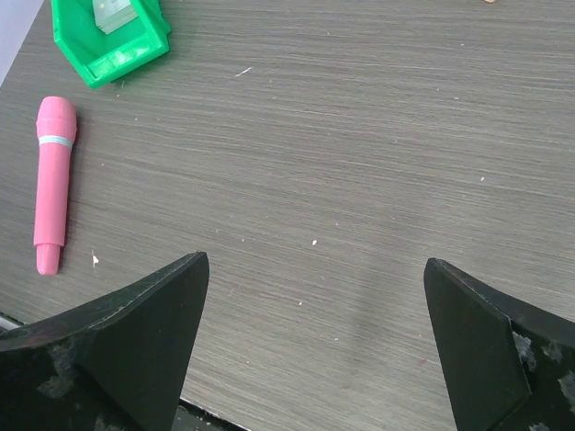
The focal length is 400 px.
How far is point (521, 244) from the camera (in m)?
0.350
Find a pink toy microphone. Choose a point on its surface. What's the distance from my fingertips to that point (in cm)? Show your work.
Where the fingertips would meet: at (311, 267), depth ≈ 14.9 cm
Pink toy microphone: at (56, 119), depth ≈ 50.7 cm
Ahead = object depth - fingertip depth = 50.7 - 14.9 = 35.8 cm
Right of the fingertips ≈ -33.7 cm
Down from the fingertips ≈ -15.0 cm
Straight-line distance = sqrt(ahead^2 + right^2 + down^2) = sqrt(35.8^2 + (-33.7)^2 + (-15.0)^2) = 51.4 cm
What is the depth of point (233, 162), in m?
0.458
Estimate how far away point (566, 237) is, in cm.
34.2
